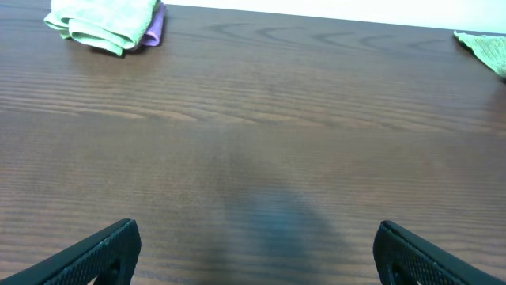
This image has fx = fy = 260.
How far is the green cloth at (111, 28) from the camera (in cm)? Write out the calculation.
Physical size ≈ 12.9 cm
Endpoints: (52, 28), (147, 28)
Apparent size = 147 - 52 = 95 px
Depth = focal length × physical size / apparent size = 260 × 12.9 / 95 = 35.3 cm
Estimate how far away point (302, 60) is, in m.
0.432
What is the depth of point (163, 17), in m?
0.447
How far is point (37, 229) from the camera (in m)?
0.209
